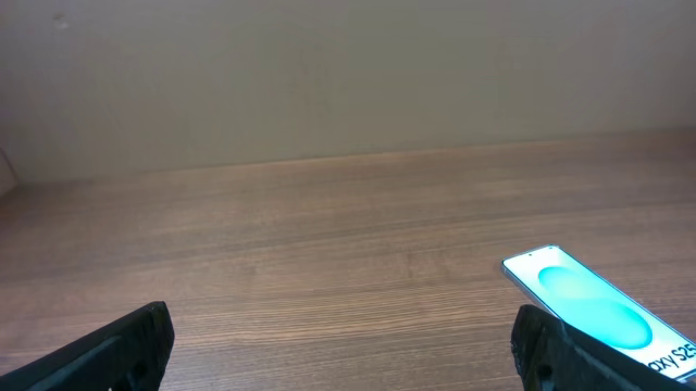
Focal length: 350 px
forward gap from the gripper tips along the approach axis to the phone: 0.169 m
the phone side relative to gripper (left/right): Right
